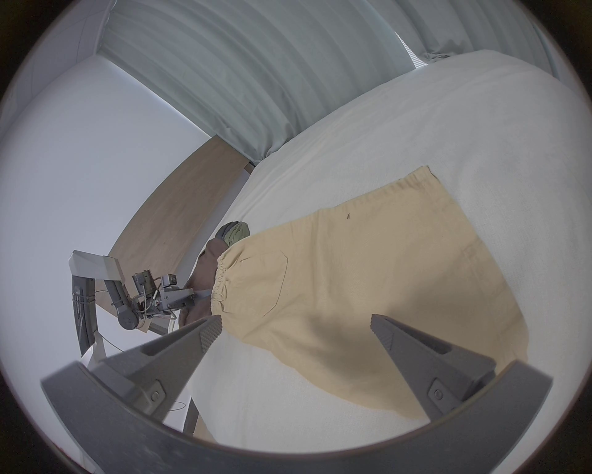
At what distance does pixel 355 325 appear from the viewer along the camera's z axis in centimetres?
15.9

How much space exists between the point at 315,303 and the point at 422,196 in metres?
0.20

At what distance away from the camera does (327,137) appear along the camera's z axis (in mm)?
569

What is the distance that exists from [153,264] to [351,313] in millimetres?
1030

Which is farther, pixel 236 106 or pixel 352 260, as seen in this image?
pixel 236 106

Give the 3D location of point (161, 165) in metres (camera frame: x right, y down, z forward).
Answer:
(-0.953, -0.516, 0.871)

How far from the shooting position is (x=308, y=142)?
72.1cm

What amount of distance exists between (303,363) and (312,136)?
2.986 feet

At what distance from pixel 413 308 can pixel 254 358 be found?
247 millimetres

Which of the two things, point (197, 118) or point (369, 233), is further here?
point (197, 118)

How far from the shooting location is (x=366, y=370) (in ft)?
0.40

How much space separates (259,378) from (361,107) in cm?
93.7

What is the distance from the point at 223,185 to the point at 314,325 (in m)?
1.23

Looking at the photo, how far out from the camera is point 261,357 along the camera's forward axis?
216mm

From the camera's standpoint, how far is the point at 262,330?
205 mm

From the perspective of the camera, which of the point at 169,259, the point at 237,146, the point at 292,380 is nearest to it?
the point at 292,380

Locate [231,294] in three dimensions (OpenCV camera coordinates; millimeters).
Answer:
(-135, 120, 315)

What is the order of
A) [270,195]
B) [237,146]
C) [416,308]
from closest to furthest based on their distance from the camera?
[416,308] < [270,195] < [237,146]

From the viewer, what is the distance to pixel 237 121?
1063 mm

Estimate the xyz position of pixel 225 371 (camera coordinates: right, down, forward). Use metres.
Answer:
(-0.137, 0.264, 0.242)

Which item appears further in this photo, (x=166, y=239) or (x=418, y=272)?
(x=166, y=239)

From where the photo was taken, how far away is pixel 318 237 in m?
0.24

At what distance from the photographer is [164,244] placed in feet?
2.56
